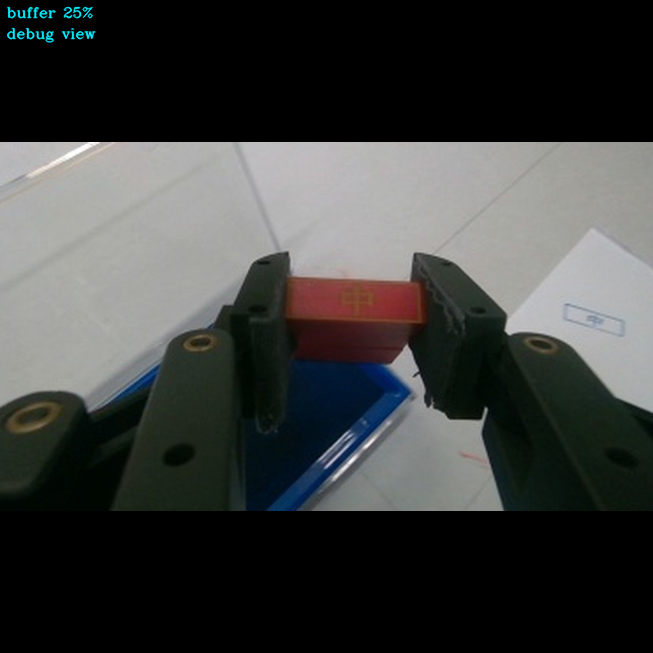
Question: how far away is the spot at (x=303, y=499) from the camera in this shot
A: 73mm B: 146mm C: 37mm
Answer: B

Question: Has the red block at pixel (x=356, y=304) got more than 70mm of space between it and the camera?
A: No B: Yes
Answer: B

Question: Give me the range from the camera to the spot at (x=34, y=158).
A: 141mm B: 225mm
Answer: B

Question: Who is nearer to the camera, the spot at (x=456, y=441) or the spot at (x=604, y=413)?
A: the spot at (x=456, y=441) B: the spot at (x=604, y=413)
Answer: B

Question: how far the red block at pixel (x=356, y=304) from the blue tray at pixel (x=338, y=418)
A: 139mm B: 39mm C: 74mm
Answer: C

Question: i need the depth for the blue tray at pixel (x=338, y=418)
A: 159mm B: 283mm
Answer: A

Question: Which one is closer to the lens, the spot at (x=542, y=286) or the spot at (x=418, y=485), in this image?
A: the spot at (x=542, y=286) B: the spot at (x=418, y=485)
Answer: B

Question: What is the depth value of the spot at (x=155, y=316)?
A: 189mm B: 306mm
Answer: A

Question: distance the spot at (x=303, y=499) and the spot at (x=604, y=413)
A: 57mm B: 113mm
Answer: B

